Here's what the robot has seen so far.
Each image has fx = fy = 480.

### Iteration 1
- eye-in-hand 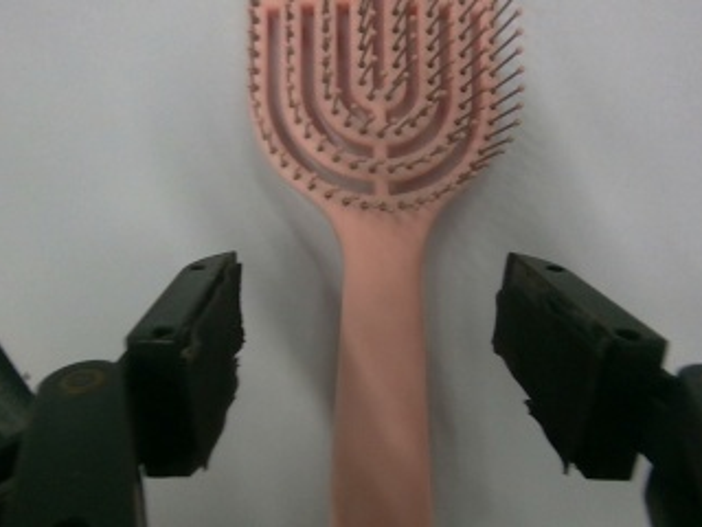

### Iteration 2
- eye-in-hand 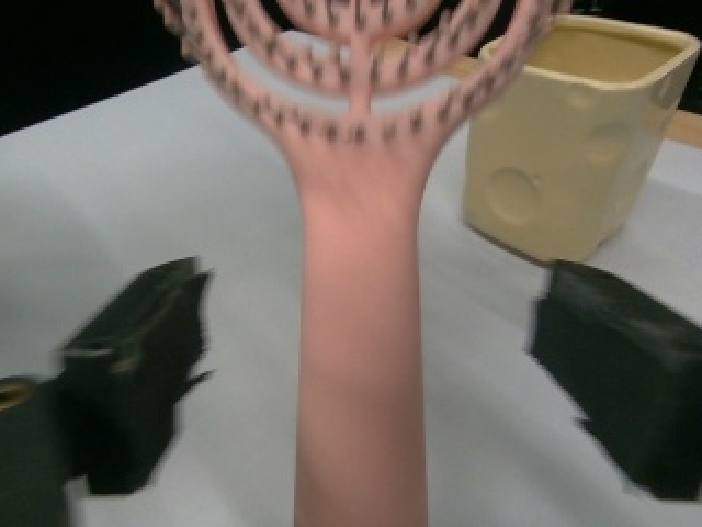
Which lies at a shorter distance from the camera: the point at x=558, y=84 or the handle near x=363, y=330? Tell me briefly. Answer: The handle near x=363, y=330.
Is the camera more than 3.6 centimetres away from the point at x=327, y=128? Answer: yep
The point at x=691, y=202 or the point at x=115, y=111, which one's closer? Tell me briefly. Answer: Going with the point at x=691, y=202.
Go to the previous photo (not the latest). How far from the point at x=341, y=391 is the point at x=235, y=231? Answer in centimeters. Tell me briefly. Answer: It comes to 5.9 centimetres.
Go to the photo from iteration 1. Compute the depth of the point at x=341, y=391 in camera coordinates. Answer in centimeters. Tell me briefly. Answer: Maybe 10.3 centimetres.
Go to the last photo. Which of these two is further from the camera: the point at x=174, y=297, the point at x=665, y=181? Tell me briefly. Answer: It would be the point at x=665, y=181.
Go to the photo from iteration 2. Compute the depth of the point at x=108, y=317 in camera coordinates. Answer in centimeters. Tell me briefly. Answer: I'd say 7.0 centimetres.
